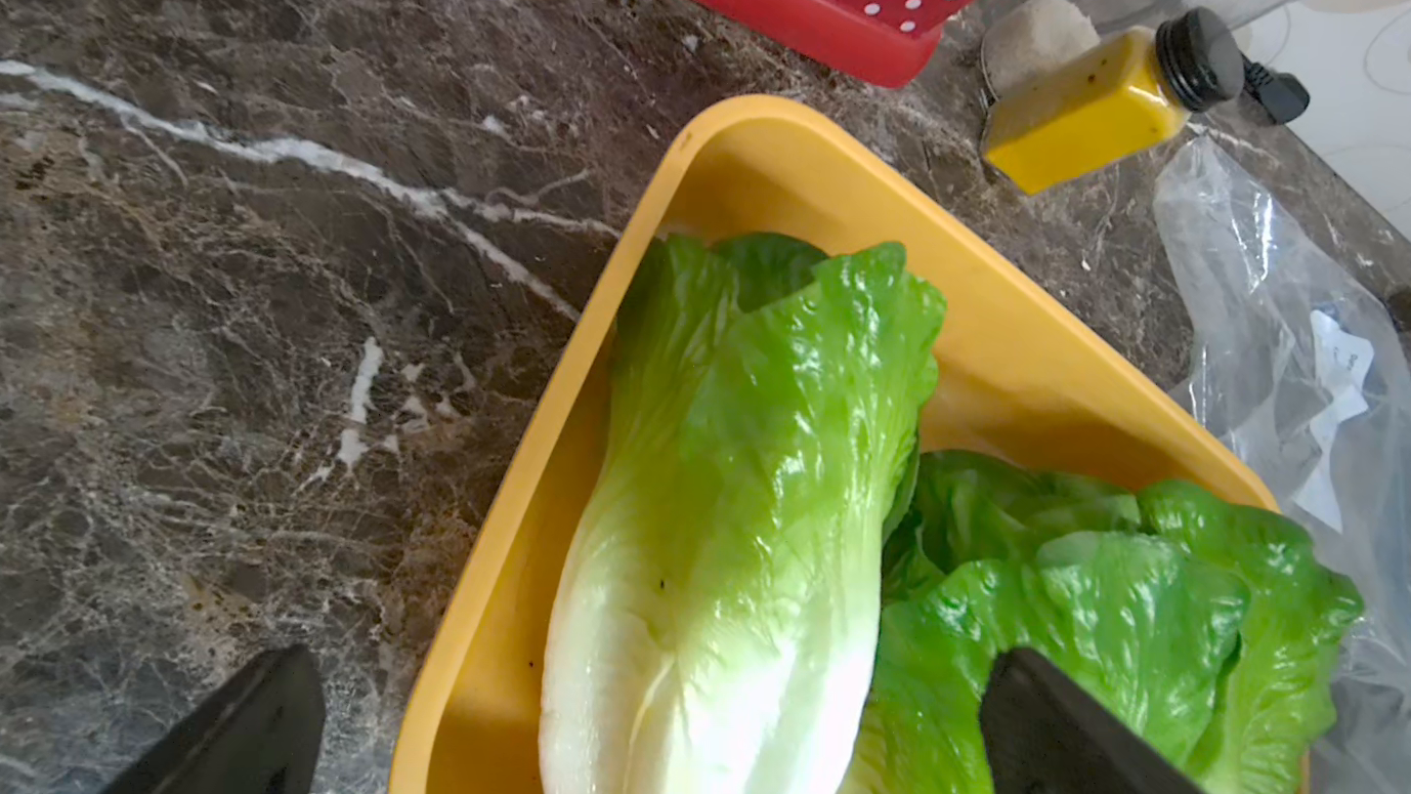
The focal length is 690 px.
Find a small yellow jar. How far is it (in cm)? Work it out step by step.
Pixel: (1107, 106)
Endpoints: (1085, 53), (1137, 151)
Size in pixels = √((1137 - 1085)² + (151 - 53)²) = 111 px
Actual size ≈ 5.1 cm
Depth = focal length × actual size / size in pixels = 690 × 5.1 / 111 = 31.7 cm
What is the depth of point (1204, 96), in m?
0.305
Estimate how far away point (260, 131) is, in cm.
23.0
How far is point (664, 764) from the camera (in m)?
0.158
